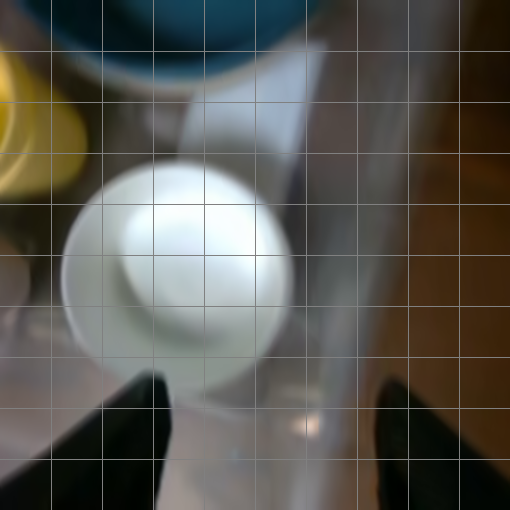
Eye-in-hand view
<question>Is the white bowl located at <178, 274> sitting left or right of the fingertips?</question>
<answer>left</answer>
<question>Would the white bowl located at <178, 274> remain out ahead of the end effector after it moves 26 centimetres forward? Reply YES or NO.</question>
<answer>NO</answer>
